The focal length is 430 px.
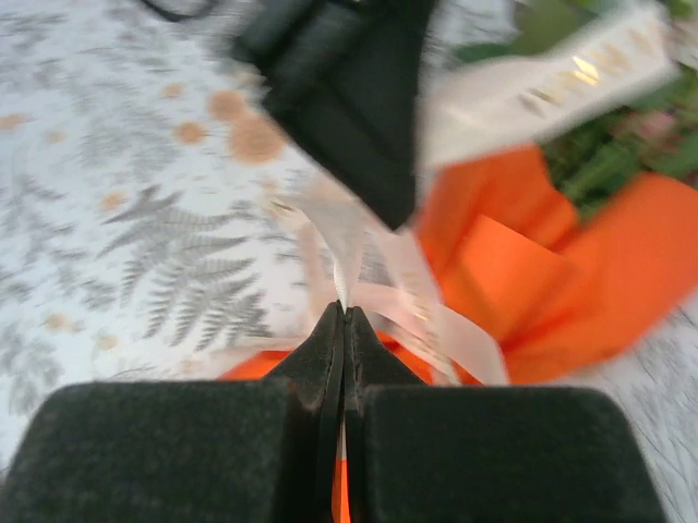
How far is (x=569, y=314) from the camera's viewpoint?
243 mm

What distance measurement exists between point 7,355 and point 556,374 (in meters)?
0.358

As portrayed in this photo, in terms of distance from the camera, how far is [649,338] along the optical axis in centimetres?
30.8

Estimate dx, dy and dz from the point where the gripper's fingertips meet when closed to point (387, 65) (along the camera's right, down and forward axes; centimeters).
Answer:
(1.5, -9.1, 1.0)

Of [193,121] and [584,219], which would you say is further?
[193,121]

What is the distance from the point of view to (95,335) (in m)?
0.299

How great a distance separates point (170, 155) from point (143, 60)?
0.100 metres

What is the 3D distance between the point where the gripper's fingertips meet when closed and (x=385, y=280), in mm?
119

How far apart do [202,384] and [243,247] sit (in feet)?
0.966

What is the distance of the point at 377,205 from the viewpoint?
0.634ft

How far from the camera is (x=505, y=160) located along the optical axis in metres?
0.286

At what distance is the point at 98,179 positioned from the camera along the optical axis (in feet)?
1.099

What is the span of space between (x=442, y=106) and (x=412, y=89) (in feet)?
0.049

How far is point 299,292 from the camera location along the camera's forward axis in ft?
1.024

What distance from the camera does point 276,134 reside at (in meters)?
0.351

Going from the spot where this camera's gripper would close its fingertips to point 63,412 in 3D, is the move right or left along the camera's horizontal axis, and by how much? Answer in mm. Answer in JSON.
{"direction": "left", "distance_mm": 21}

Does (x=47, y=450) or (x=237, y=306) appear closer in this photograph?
(x=47, y=450)

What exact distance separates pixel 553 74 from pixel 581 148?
0.189m

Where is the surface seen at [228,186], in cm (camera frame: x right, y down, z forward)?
(-9.6, -5.7, 33.6)

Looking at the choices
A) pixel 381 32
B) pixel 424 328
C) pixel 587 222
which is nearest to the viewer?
pixel 381 32

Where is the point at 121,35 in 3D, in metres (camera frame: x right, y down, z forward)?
(-0.204, -0.200, 0.377)

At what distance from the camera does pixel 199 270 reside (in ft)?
1.033

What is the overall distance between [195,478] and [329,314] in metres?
0.101

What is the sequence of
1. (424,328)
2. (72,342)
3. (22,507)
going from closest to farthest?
1. (22,507)
2. (424,328)
3. (72,342)

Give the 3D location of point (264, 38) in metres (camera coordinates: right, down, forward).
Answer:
(-0.028, -0.073, 0.140)

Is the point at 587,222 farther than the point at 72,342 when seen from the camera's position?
No

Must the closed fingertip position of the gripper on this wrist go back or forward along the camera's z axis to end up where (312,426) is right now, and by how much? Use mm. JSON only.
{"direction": "back", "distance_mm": 104}
